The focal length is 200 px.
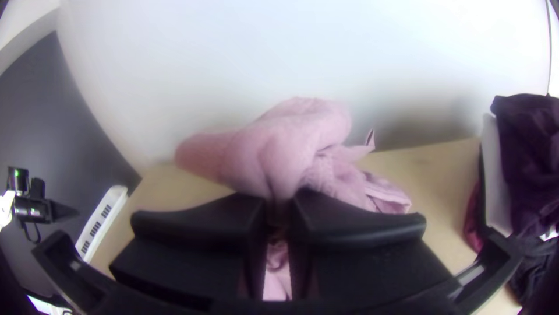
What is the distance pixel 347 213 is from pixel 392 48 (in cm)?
39.4

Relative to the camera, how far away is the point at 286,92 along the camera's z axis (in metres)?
0.47

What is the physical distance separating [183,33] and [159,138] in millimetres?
540

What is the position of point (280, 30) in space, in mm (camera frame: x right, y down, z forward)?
(2, -211, 371)

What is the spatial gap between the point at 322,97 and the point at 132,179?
1701mm

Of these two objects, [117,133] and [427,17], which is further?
[117,133]

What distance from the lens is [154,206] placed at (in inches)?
19.22

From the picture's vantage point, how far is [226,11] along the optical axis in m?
0.37

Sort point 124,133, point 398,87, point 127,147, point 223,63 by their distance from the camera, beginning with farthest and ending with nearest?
point 127,147
point 124,133
point 223,63
point 398,87

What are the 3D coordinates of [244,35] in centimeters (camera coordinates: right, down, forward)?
(-7.8, -21.6, 39.7)

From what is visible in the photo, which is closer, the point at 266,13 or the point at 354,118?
the point at 266,13

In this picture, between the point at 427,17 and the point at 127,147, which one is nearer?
the point at 427,17

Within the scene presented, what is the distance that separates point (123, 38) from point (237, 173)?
73.2 centimetres

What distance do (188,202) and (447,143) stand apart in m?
0.60

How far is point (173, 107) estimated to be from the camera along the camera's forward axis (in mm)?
615

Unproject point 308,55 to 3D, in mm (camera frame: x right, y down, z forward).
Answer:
(59, -163, 393)

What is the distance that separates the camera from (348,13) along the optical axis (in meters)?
0.31

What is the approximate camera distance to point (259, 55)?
0.42 m

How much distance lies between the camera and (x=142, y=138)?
845mm

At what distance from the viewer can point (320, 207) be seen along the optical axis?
0.06 metres

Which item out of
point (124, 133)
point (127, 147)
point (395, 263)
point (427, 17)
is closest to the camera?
point (395, 263)

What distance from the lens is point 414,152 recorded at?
0.31 metres

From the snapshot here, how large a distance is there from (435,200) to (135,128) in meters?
1.13
